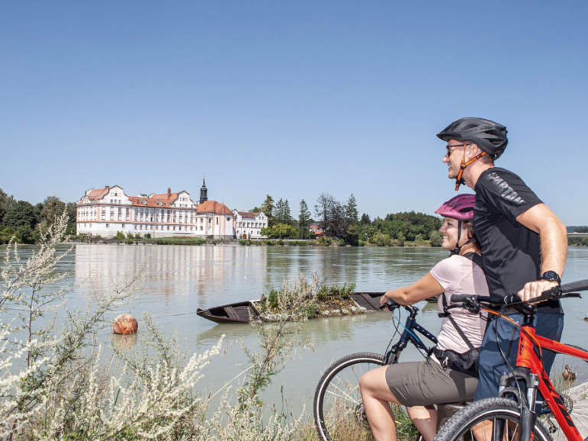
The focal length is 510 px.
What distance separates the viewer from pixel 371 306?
55.0 ft

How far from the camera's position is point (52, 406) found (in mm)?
2734

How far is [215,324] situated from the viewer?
13.8 m

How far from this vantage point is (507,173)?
83.5 inches

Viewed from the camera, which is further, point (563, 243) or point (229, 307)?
point (229, 307)

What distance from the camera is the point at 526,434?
5.67 ft

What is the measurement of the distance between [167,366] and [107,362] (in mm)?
3156

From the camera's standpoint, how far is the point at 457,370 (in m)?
2.43

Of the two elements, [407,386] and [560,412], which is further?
[407,386]

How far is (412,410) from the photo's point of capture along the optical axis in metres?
2.72

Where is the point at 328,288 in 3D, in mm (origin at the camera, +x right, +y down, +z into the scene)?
(1194, 2363, 17406)

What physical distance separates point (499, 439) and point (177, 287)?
22539 millimetres

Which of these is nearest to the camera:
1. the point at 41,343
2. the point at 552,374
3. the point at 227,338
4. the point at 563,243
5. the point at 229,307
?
the point at 563,243

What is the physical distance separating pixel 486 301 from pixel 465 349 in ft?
1.94

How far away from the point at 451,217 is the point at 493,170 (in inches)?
21.6

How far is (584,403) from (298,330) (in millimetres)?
2565

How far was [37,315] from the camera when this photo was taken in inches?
124

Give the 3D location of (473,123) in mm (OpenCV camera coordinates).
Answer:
(860, -463, 2393)

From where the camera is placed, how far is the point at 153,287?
2298 cm

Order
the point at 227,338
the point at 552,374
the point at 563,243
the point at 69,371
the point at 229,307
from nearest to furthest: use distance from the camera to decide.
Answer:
1. the point at 563,243
2. the point at 69,371
3. the point at 552,374
4. the point at 227,338
5. the point at 229,307

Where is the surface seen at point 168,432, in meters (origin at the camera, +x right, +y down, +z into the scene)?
(-0.58, 0.99, 2.38)

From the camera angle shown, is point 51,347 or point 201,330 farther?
point 201,330

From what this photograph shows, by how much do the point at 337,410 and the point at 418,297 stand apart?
122cm
